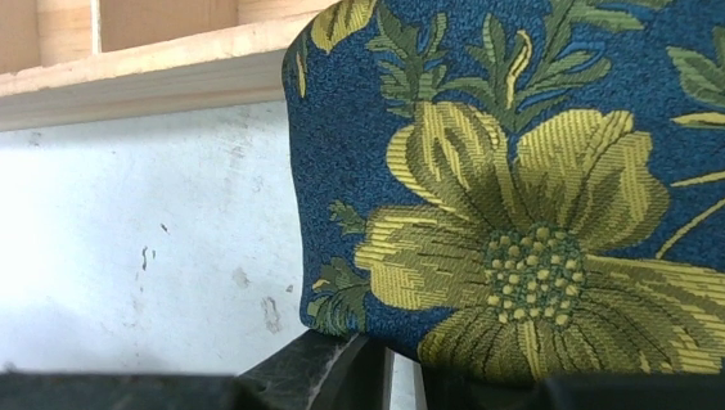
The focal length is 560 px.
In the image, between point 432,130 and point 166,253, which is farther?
point 166,253

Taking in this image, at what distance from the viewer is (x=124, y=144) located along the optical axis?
21.9 cm

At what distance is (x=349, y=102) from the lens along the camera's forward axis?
3.39 inches

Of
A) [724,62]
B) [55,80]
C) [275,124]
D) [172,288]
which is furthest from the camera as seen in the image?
[172,288]

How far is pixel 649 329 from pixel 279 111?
0.435ft

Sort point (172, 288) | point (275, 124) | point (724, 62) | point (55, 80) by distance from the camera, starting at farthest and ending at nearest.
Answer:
1. point (172, 288)
2. point (275, 124)
3. point (55, 80)
4. point (724, 62)

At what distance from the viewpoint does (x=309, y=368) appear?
3.20 inches

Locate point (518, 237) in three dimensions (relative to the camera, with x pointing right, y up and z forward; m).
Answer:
(0.022, -0.004, 0.076)

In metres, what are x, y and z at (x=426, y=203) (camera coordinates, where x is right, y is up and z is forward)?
(0.009, 0.000, 0.081)

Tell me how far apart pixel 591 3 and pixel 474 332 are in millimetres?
47

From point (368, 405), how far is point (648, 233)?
0.051m

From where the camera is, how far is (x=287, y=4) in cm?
17.0

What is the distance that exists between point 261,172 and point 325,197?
0.314ft

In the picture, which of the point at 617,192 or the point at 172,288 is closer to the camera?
the point at 617,192

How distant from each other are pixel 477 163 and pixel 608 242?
21 millimetres

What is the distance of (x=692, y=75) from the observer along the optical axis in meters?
0.068

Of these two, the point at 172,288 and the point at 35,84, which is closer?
the point at 35,84

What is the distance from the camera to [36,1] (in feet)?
0.782

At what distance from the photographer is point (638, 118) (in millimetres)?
69

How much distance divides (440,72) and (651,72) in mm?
28

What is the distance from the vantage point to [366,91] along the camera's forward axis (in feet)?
0.276

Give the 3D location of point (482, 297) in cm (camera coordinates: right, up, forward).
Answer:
(1.7, -1.3, 7.8)

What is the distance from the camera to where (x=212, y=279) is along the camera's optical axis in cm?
19.6
